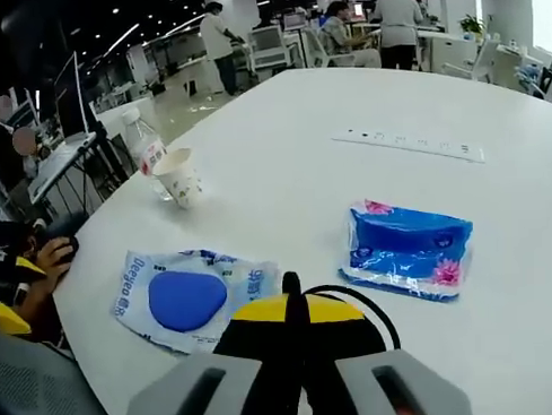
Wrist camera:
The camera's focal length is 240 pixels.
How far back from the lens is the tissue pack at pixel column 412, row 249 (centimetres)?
About 20.9 cm.

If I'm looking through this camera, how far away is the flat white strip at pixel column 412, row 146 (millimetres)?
About 350 mm.

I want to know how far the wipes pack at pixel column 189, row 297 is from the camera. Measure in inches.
About 9.4 in.

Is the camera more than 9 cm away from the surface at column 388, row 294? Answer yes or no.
Yes.

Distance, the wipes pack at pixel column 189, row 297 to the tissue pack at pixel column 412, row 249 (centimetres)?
About 24.0 cm.

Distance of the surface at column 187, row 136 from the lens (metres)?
About 0.611 m.

